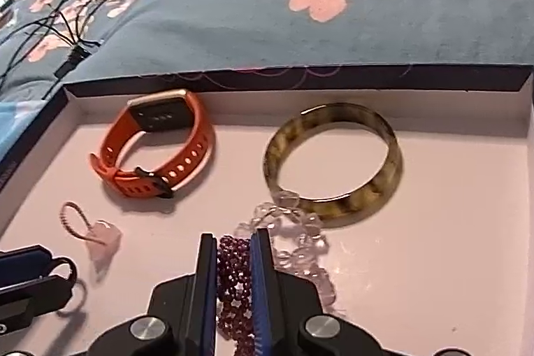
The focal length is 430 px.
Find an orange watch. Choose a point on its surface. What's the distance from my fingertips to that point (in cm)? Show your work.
Where the fingertips would meet: pixel (233, 259), depth ~ 12.9 cm
Orange watch: pixel (175, 109), depth ~ 24.2 cm
Forward = object depth - fingertip depth = 24.2 - 12.9 = 11.3 cm
Right of the fingertips ~ -3.2 cm
Down from the fingertips ~ -5.4 cm
Total distance = sqrt(forward**2 + right**2 + down**2) = sqrt(11.3**2 + (-3.2)**2 + (-5.4)**2) = 12.9 cm
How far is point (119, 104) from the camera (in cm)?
28.4
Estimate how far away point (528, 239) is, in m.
0.129
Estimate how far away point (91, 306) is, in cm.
18.8
